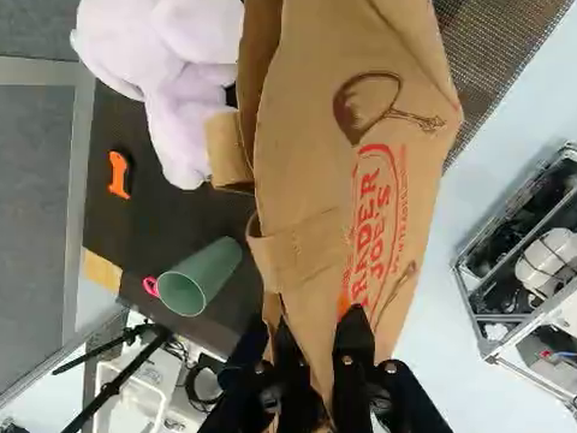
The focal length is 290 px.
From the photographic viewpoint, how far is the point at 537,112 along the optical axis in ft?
2.90

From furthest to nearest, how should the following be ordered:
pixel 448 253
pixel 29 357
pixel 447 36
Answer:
pixel 448 253 → pixel 29 357 → pixel 447 36

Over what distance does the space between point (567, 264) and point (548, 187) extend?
14.93 inches

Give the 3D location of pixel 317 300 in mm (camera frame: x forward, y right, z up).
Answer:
(161, 17, -48)

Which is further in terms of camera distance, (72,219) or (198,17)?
(72,219)

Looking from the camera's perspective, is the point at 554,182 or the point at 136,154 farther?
the point at 554,182

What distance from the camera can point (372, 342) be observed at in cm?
13.6

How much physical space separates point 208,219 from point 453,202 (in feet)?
3.02

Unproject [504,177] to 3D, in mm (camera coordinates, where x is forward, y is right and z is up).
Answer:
(977, 785, 146)

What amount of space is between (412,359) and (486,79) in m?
1.40

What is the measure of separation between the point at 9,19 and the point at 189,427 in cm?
119.1

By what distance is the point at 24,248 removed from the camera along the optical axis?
66.7 centimetres

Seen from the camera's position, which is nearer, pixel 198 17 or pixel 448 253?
pixel 198 17

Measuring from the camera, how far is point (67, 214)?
0.72 m

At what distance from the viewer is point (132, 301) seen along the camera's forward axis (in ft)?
2.63

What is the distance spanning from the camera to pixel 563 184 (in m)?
0.82

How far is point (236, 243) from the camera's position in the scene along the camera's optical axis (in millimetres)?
623

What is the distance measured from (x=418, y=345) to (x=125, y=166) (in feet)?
4.67

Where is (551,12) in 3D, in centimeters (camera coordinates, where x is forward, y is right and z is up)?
(35.4, 34.2, 26.8)

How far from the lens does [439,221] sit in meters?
1.10

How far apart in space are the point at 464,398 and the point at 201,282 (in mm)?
1639

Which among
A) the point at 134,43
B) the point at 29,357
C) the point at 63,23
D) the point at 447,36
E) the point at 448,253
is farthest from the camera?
the point at 448,253

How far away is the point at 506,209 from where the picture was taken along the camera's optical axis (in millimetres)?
943
